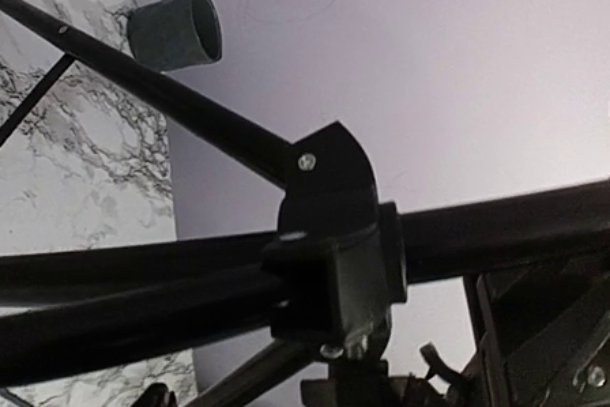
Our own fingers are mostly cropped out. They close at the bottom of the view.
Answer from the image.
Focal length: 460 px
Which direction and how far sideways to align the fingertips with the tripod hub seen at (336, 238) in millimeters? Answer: Right 9 mm.
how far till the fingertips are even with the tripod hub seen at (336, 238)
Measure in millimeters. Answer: Approx. 8 mm.
